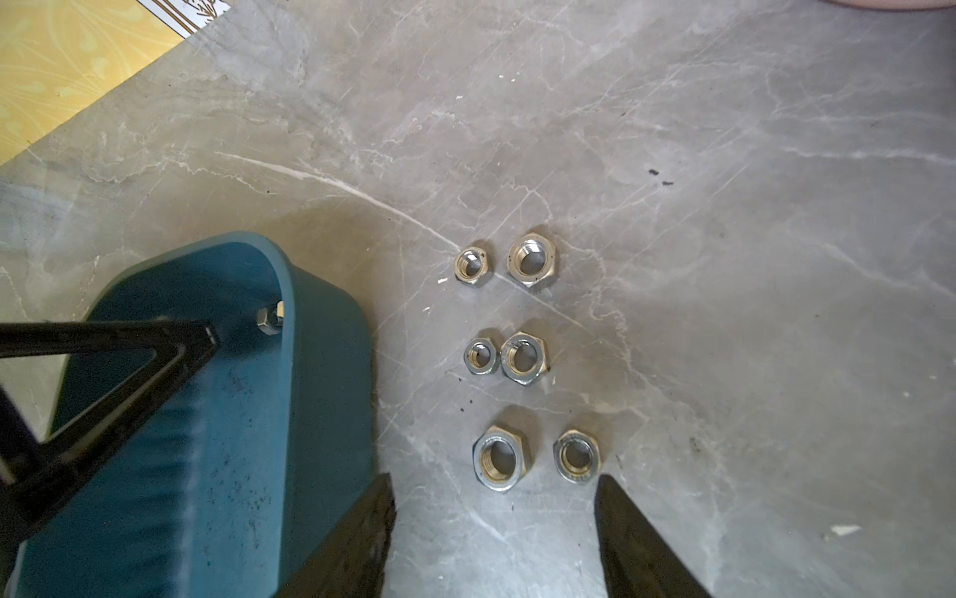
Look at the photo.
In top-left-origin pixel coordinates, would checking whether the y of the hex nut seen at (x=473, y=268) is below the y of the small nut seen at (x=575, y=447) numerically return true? Yes
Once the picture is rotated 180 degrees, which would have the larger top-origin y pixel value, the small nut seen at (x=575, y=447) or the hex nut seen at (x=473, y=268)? The hex nut
